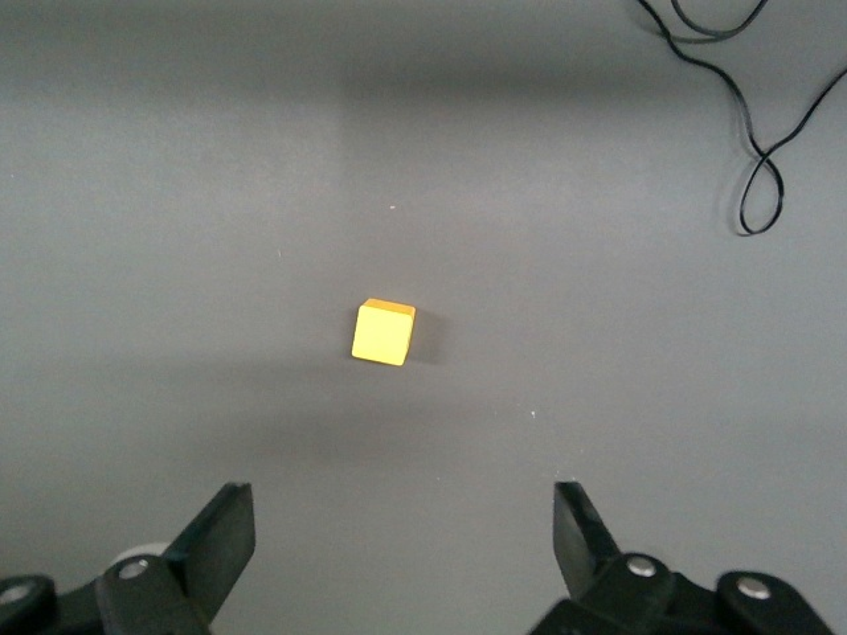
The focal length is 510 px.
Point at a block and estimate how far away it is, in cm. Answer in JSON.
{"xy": [384, 323], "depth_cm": 47.9}
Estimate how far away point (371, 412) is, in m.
0.548
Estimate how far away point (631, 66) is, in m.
0.480
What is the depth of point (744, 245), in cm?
50.2
